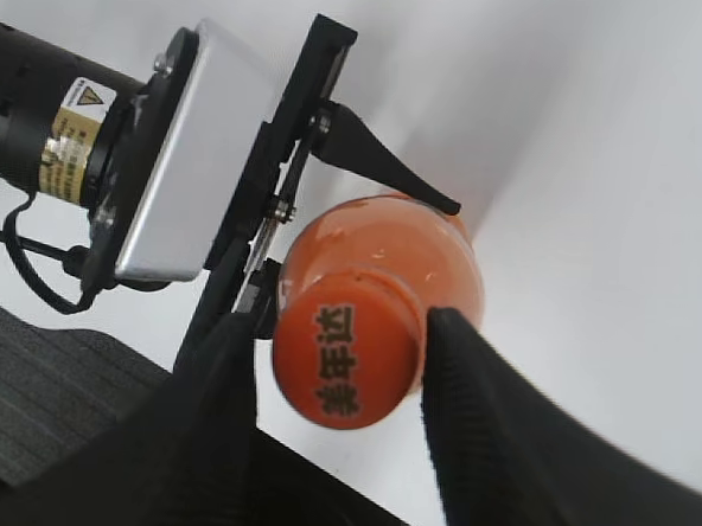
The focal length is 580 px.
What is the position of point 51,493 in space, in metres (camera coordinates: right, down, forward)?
(-0.032, 0.025, 0.064)

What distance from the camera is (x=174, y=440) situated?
0.249 feet

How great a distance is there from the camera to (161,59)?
0.502 feet

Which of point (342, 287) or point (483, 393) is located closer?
point (483, 393)

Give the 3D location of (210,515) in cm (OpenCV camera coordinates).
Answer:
(-2.0, 3.6, 8.6)

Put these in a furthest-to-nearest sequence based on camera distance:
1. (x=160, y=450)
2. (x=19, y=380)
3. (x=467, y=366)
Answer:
(x=19, y=380) > (x=467, y=366) > (x=160, y=450)

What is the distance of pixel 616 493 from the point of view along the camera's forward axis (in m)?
0.06

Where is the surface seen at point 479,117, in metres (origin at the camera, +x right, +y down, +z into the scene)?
(0.072, -0.082, 0.325)

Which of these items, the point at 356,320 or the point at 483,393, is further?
the point at 356,320

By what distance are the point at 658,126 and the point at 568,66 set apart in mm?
57

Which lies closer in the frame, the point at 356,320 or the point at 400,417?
the point at 356,320

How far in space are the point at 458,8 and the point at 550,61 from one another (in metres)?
0.06

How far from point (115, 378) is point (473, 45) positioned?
1004 millimetres

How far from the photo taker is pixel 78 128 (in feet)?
0.67

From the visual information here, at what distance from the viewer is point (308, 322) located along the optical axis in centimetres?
11.2

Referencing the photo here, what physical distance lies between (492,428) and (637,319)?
28.7 cm

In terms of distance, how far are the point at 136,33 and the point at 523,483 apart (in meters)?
0.36

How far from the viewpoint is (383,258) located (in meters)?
0.14

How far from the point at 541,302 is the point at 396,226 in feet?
0.68

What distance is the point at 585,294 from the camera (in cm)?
33.1

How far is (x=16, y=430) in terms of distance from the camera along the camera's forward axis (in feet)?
3.87

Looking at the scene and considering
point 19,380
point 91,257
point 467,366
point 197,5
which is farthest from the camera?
point 19,380

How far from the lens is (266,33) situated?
338 millimetres
